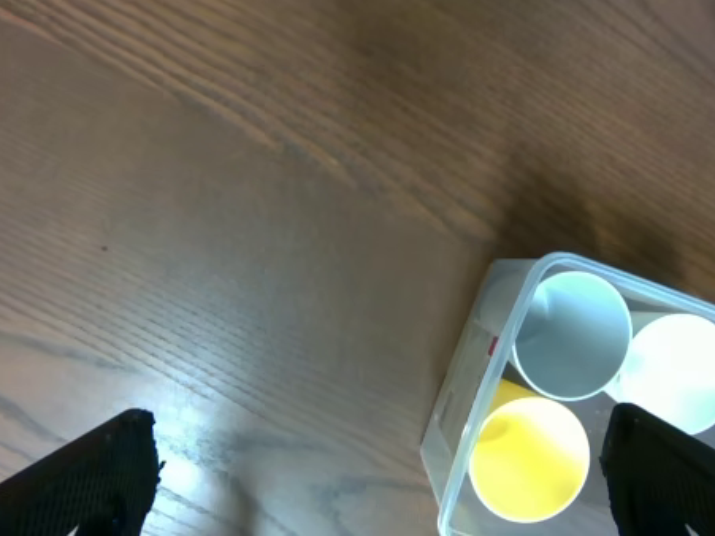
**Question:** whats the distance to the white cup at (677, 378) from the gripper fingers
I need it in millimetres. Format: JSON
**Answer:** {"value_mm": 304}

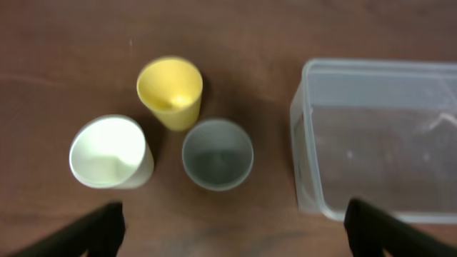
**Question:** whats the distance to the container at (373, 107) from the gripper fingers
I need it in millimetres. Format: JSON
**Answer:** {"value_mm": 385}

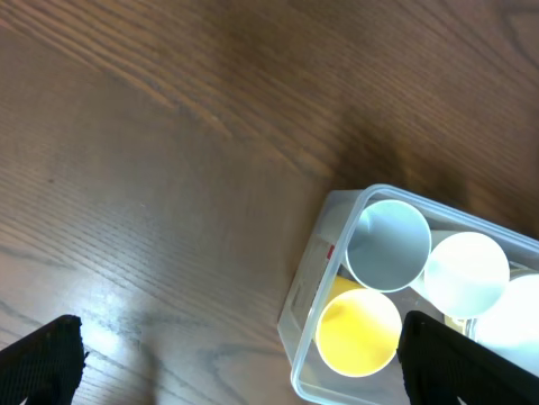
**Question:** whats the distance to the container at (322, 387) from the gripper fingers
I need it in millimetres. Format: JSON
**Answer:** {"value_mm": 264}

